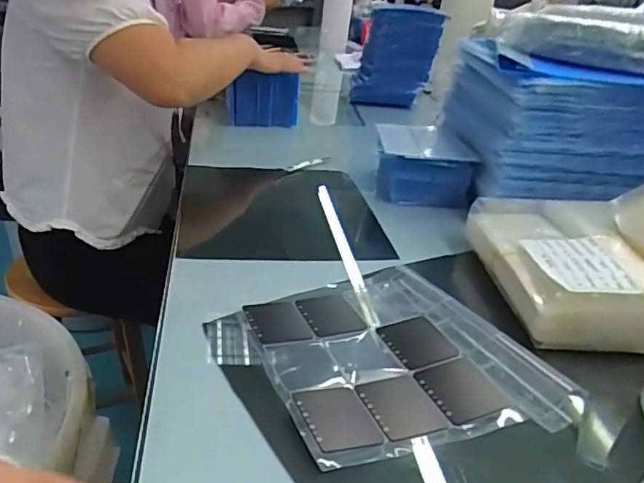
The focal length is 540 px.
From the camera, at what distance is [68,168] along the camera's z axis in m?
0.824

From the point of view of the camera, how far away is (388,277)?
0.564 m

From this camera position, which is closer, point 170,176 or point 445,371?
point 445,371

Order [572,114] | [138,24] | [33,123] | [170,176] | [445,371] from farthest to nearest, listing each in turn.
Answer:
[170,176]
[33,123]
[138,24]
[572,114]
[445,371]

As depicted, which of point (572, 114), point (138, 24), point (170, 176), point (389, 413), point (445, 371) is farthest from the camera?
point (170, 176)

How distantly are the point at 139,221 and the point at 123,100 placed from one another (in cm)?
21.9

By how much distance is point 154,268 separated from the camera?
894 millimetres

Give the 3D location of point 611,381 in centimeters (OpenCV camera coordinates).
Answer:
(25.0, 12.4, 51.1)

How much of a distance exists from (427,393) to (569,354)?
0.157 metres

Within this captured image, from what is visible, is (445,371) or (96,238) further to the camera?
(96,238)

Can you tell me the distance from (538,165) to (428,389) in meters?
0.348

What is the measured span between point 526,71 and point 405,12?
0.555 meters

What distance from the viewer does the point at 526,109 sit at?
0.626 m

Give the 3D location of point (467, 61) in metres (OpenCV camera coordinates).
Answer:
(0.208, -0.263, 0.842)

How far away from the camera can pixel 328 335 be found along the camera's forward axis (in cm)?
47.2

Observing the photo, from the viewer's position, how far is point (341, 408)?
15.47 inches

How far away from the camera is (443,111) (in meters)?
0.915

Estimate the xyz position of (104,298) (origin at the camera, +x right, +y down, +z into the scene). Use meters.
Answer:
(-0.388, 0.101, 0.921)

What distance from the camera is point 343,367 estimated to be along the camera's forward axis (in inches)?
17.23

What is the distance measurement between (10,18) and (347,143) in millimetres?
616

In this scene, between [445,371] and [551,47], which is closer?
[445,371]

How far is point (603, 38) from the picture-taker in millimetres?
629

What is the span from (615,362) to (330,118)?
0.942 m
